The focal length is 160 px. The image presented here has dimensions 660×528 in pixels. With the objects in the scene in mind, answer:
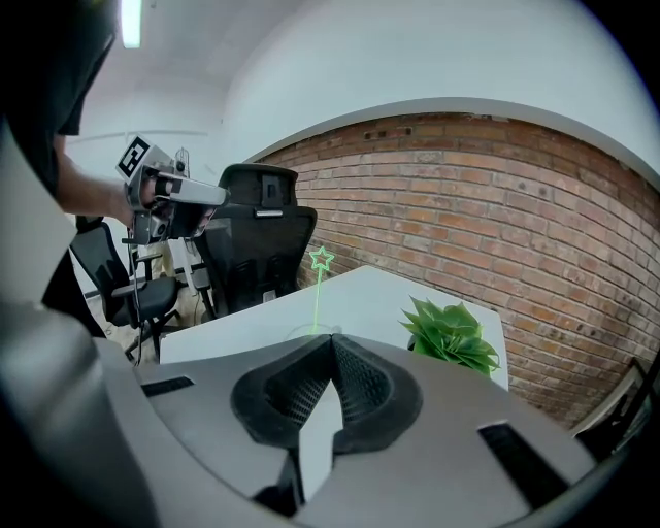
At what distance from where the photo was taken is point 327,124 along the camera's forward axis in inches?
24.09

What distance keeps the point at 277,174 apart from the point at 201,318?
1480 mm

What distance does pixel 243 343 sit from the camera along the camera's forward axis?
283 millimetres

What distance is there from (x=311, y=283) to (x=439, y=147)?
40.36 inches

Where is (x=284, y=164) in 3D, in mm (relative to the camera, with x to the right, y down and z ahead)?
(-354, -734, 1047)

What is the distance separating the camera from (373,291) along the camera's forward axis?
1.757 ft

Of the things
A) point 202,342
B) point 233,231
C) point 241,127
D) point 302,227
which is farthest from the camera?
point 241,127

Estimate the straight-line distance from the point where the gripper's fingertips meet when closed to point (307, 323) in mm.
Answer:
284

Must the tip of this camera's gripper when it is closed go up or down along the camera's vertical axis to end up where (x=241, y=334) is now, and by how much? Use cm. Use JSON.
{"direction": "down", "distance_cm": 11.2}

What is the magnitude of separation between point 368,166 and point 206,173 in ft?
8.220

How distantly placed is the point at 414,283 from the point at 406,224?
24.9 cm

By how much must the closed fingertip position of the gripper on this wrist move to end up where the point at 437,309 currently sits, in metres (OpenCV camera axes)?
(0.172, 0.022, 0.103)

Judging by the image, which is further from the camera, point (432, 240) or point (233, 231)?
point (432, 240)

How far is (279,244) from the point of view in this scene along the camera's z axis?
2.183 feet

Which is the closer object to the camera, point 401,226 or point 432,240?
point 432,240

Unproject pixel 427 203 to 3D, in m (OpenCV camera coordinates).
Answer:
(0.372, -0.224, 0.529)

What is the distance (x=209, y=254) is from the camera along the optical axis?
1.591 ft

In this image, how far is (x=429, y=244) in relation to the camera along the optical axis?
1.829ft

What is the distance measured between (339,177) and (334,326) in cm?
72.0

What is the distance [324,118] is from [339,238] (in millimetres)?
615

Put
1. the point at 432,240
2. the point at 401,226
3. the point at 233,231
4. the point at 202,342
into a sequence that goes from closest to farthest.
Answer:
1. the point at 202,342
2. the point at 233,231
3. the point at 432,240
4. the point at 401,226

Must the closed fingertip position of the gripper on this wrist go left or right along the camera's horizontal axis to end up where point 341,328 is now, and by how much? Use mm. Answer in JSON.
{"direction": "right", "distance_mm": 33}

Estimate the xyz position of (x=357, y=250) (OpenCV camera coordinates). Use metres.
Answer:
(0.135, -0.058, 0.790)

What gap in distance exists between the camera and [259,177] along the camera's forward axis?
1.529ft

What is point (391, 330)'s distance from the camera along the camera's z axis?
0.359 meters

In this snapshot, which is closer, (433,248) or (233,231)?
(233,231)

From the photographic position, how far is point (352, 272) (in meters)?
0.670
